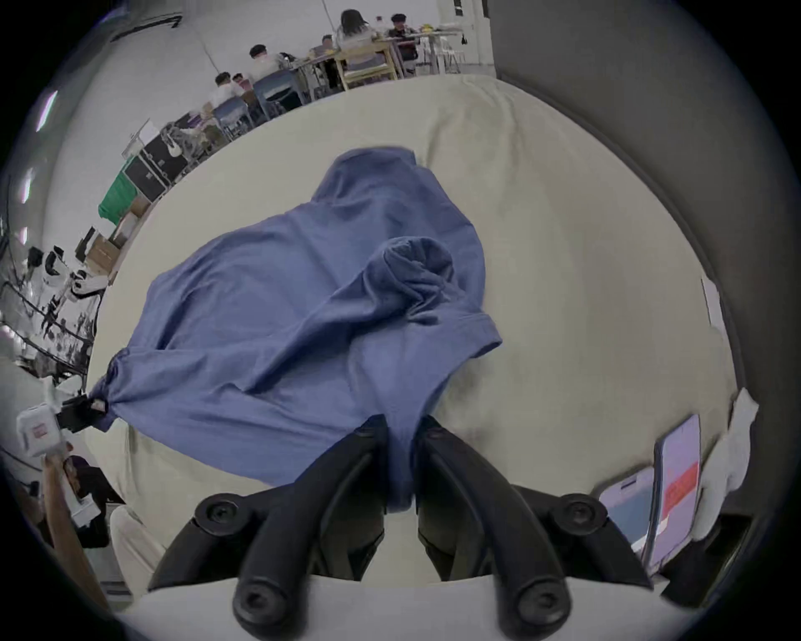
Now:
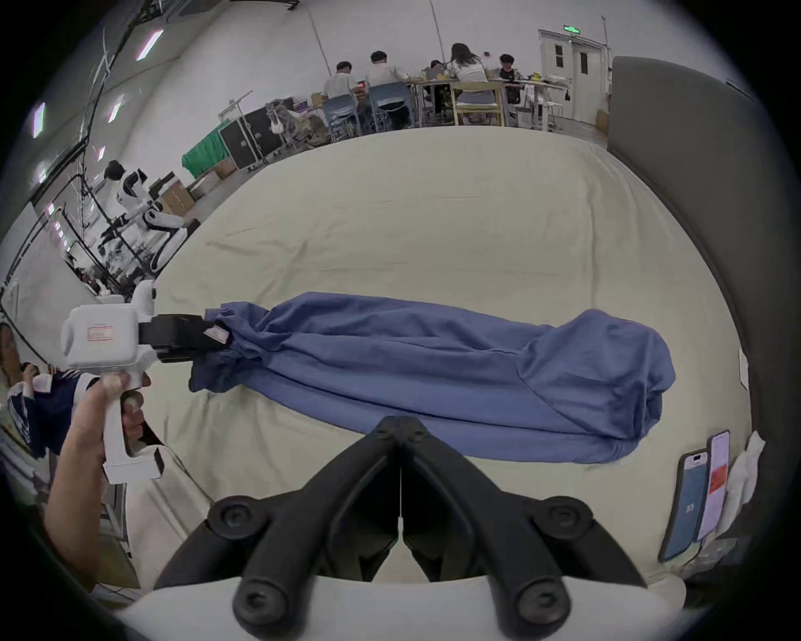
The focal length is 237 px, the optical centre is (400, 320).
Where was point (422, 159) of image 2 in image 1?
[262, 152]
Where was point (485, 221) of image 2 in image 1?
[282, 207]
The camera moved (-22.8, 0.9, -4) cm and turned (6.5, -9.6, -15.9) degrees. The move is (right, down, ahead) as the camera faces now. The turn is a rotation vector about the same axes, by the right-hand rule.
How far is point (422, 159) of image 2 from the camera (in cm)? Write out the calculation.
Match in image 1: (262, 152)
Lens distortion: too large to triangulate
Estimated depth ~ 61.6 cm
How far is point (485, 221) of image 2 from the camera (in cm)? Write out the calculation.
Match in image 1: (282, 207)
Lens distortion: too large to triangulate
Estimated depth ~ 38.8 cm
